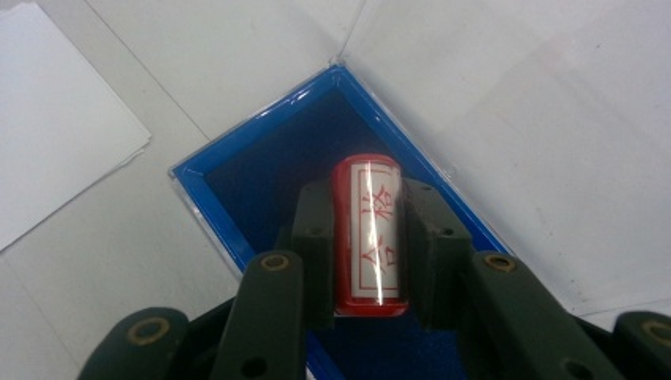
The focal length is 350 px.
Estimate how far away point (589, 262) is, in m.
0.145
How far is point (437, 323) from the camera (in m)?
0.076
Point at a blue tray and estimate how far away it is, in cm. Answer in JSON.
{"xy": [246, 174], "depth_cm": 13.3}
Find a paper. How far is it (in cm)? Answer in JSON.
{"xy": [73, 133], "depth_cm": 15.1}
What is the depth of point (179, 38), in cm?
16.7
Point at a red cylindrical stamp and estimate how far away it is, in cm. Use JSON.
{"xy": [366, 184], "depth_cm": 9.1}
